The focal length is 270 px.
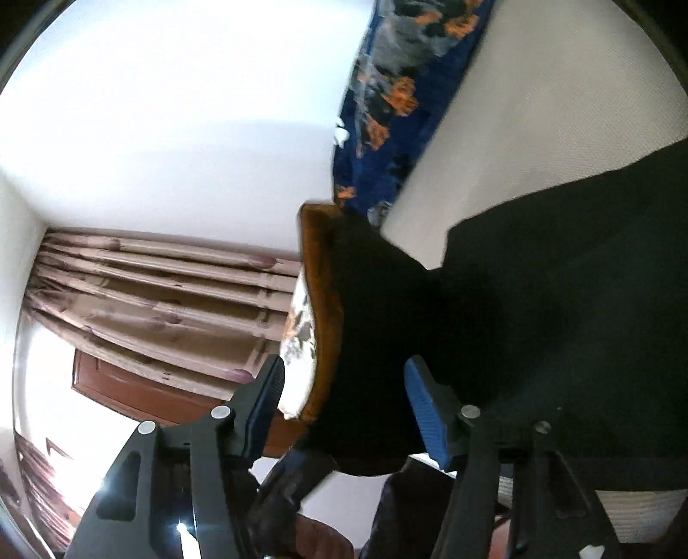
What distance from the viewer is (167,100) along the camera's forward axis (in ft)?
1.499

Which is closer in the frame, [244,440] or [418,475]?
[244,440]

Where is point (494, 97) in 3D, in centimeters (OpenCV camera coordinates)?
(17.9, -23.0, 21.1)

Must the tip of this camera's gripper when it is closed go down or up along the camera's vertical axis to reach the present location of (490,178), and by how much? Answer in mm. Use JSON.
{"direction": "up", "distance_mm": 158}

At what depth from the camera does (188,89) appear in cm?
44.0

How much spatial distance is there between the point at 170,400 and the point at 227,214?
3.071ft

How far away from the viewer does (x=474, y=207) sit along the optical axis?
264mm

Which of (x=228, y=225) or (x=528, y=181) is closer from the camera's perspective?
(x=528, y=181)

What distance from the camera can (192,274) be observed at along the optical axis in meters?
1.101

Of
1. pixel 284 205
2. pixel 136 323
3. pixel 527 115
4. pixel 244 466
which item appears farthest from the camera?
pixel 136 323

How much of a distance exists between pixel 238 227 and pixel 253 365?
23.92 inches

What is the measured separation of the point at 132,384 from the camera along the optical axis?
0.980m

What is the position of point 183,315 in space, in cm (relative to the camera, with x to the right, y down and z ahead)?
(-72.9, 10.9, 105.3)

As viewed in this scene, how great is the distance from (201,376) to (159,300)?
415mm

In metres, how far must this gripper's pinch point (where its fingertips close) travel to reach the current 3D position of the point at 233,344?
1.160

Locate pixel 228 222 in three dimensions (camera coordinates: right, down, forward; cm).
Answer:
(-48.5, -29.6, 102.6)

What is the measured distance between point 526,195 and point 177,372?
1.328m

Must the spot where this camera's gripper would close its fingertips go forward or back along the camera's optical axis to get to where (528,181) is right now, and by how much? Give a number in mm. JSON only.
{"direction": "forward", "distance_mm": 46}

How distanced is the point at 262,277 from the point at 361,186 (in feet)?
2.470

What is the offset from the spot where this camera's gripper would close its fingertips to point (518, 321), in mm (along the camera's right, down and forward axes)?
(119, -16, 22)

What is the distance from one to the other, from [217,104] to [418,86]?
51.5cm

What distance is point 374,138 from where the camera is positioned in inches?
17.54

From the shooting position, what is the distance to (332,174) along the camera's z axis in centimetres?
69.0

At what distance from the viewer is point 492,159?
228 mm

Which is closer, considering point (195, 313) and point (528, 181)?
point (528, 181)

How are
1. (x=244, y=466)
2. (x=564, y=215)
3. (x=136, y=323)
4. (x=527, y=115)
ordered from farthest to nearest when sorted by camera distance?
1. (x=136, y=323)
2. (x=527, y=115)
3. (x=564, y=215)
4. (x=244, y=466)

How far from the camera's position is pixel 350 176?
634mm
